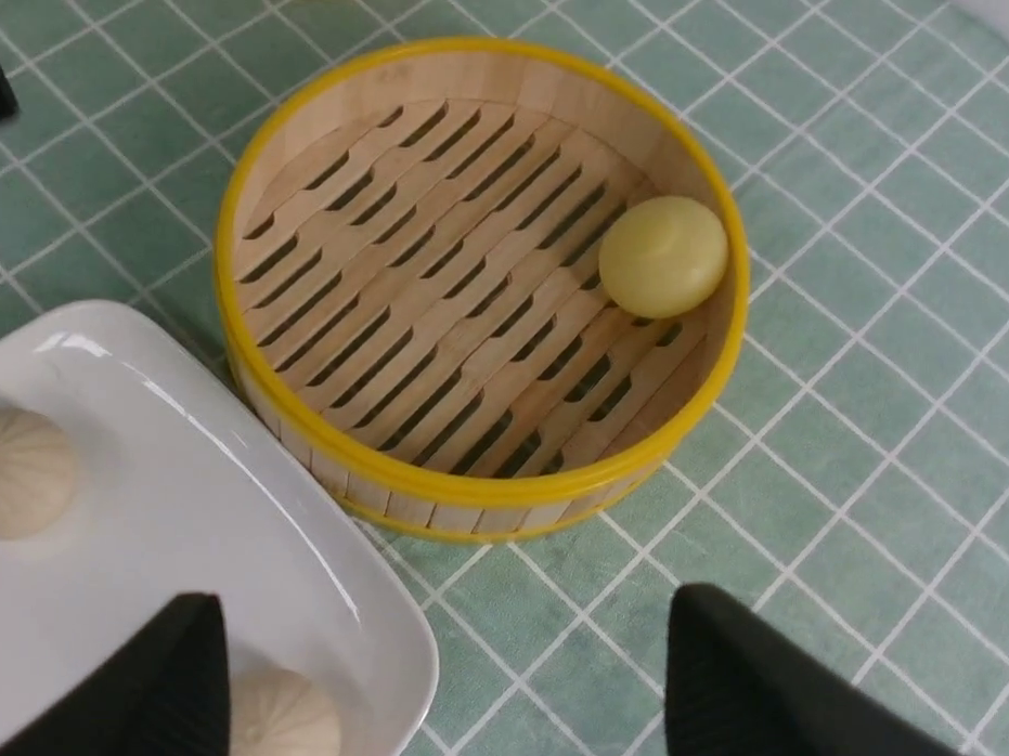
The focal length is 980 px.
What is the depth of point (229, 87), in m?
0.521
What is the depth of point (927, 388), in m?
0.474
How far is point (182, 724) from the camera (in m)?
0.099
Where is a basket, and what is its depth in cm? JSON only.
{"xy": [473, 396], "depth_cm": 42.2}
